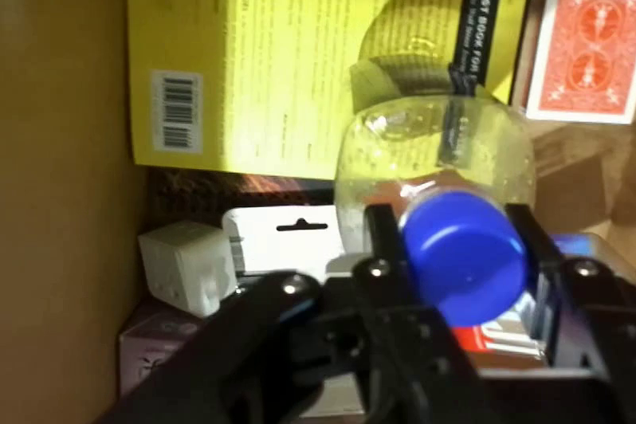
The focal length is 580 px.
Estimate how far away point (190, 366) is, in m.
0.096
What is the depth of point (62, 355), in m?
0.276
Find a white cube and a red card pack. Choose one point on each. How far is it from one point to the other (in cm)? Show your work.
White cube: at (189, 265), depth ≈ 34.0 cm
Red card pack: at (594, 38), depth ≈ 34.1 cm
Difference across the image ≈ 27.1 cm
Depth difference = 34.1 − 34.0 = 0.1 cm
Distance = √(difference across the image² + depth difference²) = √(27.1² + 0.1²) = 27.1 cm
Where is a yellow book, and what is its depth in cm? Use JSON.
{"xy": [312, 38], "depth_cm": 31.4}
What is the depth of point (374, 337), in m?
0.105
